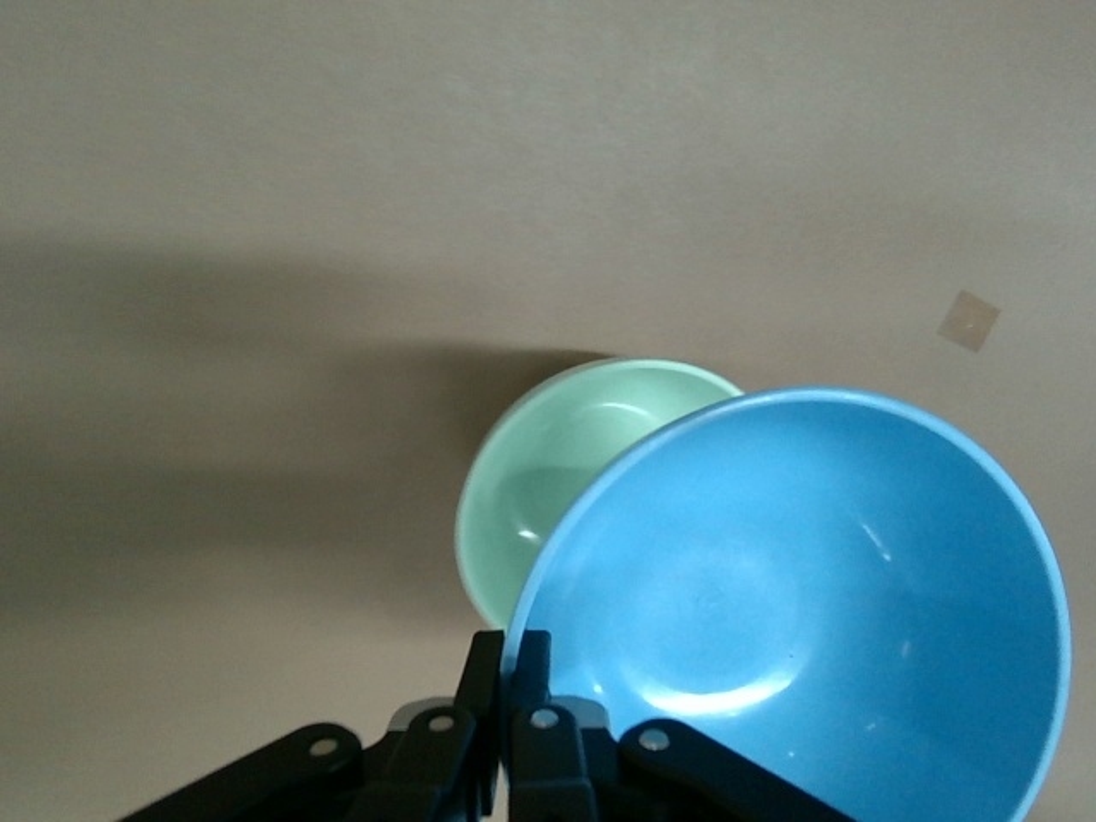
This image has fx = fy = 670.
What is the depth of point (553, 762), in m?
0.100
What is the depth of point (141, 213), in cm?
23.5
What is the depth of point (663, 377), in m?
0.249
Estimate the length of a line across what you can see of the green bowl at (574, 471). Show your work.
Actual span: about 10.8 cm
Edge pixels: (459, 566), (665, 360)
Span in pixels = sqrt((665 - 459)^2 + (566 - 360)^2) = 291 px
